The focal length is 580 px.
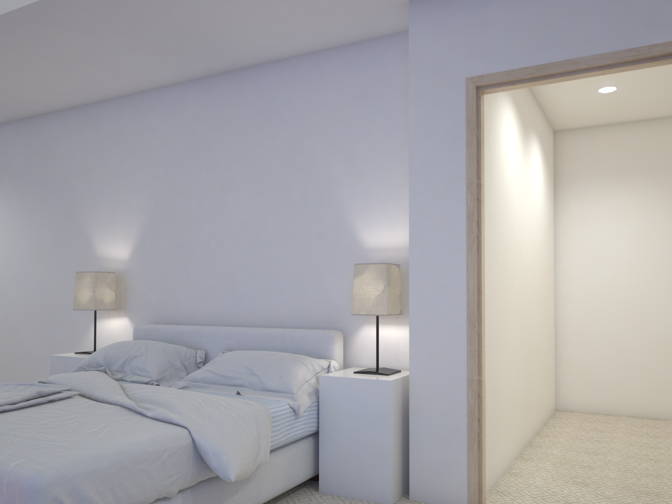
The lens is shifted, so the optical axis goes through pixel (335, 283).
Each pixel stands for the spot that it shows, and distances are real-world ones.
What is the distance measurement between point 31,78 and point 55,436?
9.76 feet

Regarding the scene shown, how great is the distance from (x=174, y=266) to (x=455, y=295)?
6.97 ft

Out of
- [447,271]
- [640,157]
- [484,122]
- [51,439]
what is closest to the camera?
[51,439]

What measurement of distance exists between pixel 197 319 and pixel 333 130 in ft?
5.11

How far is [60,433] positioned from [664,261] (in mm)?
4658

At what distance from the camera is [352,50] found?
342 centimetres

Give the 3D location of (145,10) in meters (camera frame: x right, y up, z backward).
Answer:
(-1.00, 1.42, -3.04)

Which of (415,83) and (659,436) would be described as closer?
(415,83)

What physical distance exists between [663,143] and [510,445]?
304cm

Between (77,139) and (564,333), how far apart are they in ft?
14.4

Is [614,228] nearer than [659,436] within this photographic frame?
No

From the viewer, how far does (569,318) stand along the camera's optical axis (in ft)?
16.9

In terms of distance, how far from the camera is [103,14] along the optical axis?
3.08 meters

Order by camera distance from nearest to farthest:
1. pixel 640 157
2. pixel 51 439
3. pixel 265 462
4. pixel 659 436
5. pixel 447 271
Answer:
1. pixel 51 439
2. pixel 265 462
3. pixel 447 271
4. pixel 659 436
5. pixel 640 157

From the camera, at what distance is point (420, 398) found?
2862 millimetres

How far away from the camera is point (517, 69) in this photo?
2.67m

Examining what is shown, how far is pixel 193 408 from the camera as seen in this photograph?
2412 mm

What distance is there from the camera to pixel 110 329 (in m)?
4.34

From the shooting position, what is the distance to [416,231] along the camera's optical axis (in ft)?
9.49

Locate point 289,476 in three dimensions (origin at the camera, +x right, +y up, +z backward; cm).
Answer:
(-23, -94, -282)

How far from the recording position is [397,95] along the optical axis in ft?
10.8

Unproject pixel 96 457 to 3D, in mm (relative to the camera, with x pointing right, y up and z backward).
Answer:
(-754, -547, -1827)

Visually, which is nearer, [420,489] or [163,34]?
[420,489]
